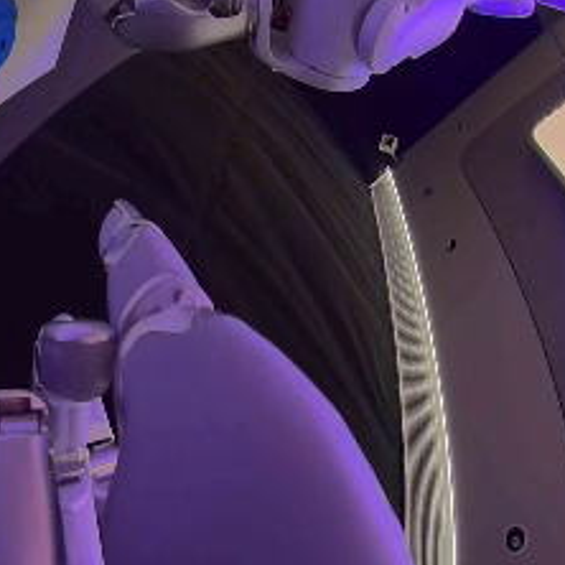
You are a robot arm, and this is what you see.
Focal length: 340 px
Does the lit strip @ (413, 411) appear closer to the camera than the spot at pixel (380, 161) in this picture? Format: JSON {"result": true}
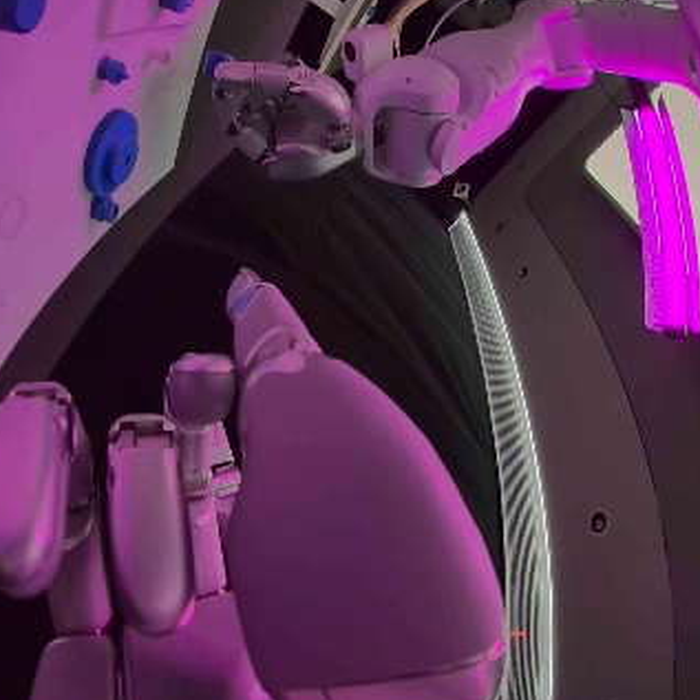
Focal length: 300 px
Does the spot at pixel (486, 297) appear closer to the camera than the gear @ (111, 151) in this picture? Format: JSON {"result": false}
